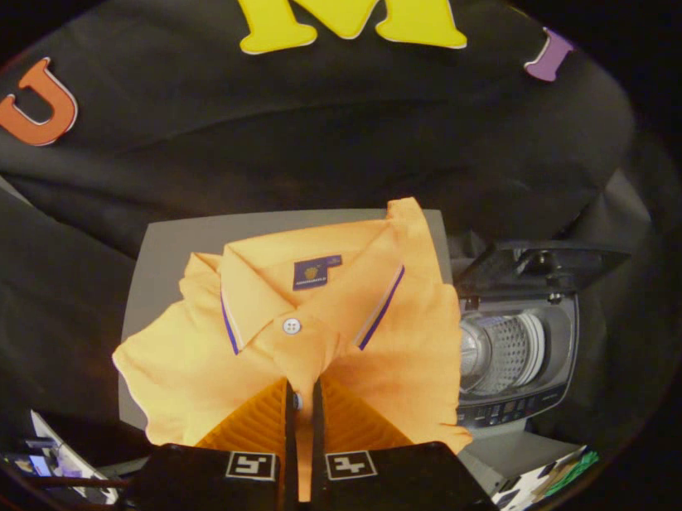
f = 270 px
[request] From the camera, how far is point (345, 156)?
1: 2.06 metres 2: 3.81 metres 3: 0.60 metres 4: 1.11 metres
[reply] 3
[request] Which one is more in the foreground, point (450, 129) or point (329, 183)?
1: point (329, 183) 2: point (450, 129)
[reply] 2
[request] Say whether point (297, 192) is located less than 0.3 metres from the camera that shot this.
1: Yes 2: No
[reply] 2
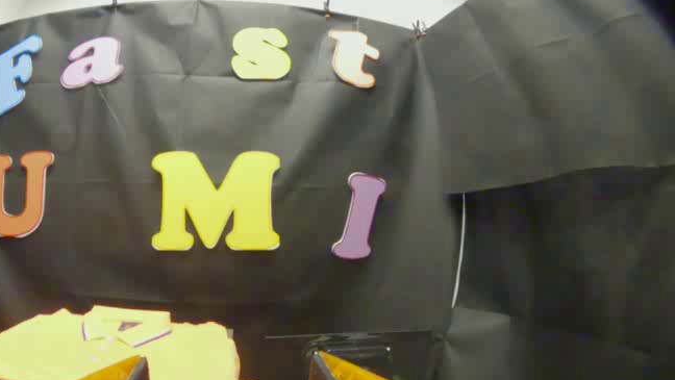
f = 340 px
[request] From the camera, how far is the yellow polo shirt at (100, 350)?
1: 0.17 metres 2: 0.33 metres 3: 0.08 metres 4: 0.66 metres
[reply] 2
[request] Which one is more in the foreground, point (111, 169) or point (438, 345)?
1: point (438, 345) 2: point (111, 169)
[reply] 2
[request] Say whether point (271, 229) is located less than 0.5 metres from the camera that shot this.
1: No 2: Yes
[reply] 1
